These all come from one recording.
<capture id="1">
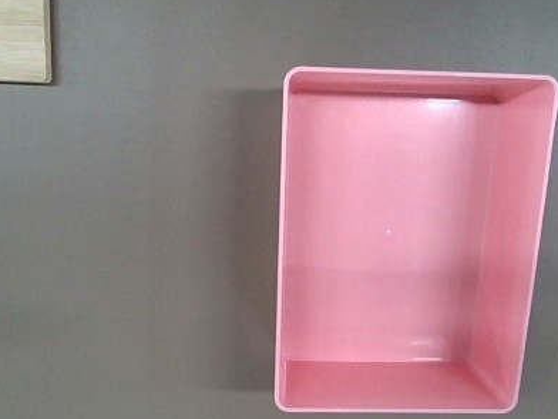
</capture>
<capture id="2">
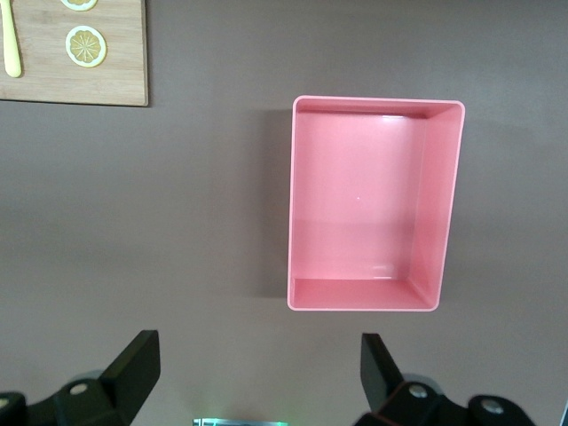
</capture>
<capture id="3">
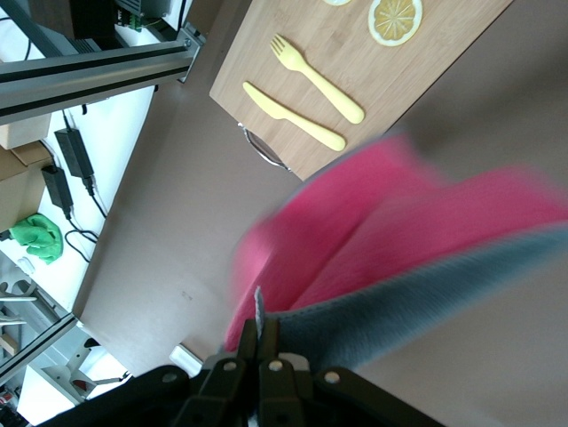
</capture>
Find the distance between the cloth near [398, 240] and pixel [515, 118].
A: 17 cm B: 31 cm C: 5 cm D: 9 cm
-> B: 31 cm
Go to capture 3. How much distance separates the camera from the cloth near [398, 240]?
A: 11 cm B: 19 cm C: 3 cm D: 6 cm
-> B: 19 cm
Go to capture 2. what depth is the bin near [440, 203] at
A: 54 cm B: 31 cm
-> A: 54 cm
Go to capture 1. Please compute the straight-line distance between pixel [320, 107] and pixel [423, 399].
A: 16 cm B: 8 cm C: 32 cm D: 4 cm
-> C: 32 cm
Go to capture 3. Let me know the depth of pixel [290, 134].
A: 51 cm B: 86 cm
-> A: 51 cm
